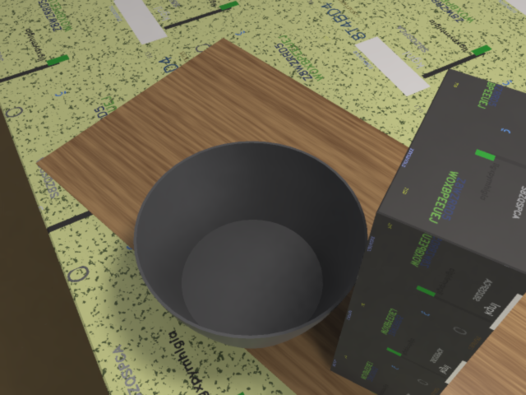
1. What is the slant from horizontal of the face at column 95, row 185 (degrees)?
0 degrees
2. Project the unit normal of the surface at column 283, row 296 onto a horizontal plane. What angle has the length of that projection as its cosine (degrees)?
90 degrees
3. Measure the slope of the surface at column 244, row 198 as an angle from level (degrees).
71 degrees
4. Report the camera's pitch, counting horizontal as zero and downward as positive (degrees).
53 degrees
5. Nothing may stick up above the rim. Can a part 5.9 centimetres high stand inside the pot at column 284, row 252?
yes
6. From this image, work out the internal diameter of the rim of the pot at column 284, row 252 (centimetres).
19.9 centimetres
